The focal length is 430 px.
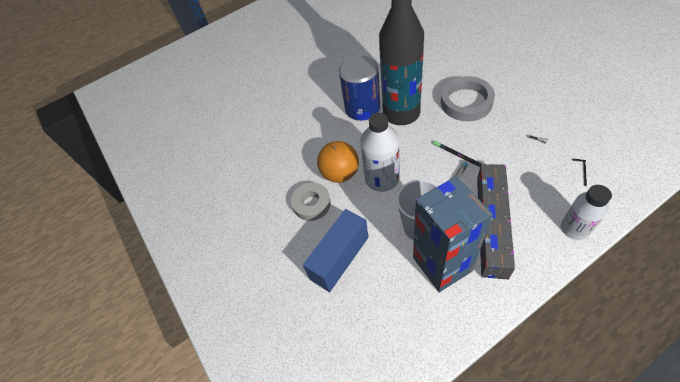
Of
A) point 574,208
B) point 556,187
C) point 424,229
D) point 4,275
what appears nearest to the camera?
point 424,229

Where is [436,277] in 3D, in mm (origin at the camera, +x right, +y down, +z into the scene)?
(142, 127, 630)

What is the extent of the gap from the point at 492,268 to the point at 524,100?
39.4cm

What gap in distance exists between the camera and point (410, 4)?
0.662 metres

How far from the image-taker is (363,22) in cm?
104.7

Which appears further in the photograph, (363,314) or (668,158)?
(668,158)

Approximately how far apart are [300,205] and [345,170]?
100 mm

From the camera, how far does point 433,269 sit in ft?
2.041

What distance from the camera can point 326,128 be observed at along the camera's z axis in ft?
2.857

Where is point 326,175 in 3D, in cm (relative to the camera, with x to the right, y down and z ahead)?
(-2.4, -2.8, 75.6)

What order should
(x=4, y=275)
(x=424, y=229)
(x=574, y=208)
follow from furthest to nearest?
(x=4, y=275) → (x=574, y=208) → (x=424, y=229)

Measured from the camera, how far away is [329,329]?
2.123 feet

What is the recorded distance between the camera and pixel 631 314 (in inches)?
52.21

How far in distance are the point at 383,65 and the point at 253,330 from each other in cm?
49.3

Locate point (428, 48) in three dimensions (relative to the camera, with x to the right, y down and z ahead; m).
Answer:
(0.201, -0.325, 0.967)

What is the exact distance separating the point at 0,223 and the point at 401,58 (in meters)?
1.956

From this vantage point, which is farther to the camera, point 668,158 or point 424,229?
point 668,158

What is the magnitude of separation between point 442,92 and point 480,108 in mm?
83

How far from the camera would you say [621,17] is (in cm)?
94.6

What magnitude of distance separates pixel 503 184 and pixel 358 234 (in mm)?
252

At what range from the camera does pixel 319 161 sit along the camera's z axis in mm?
758

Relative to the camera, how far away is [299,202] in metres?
0.757
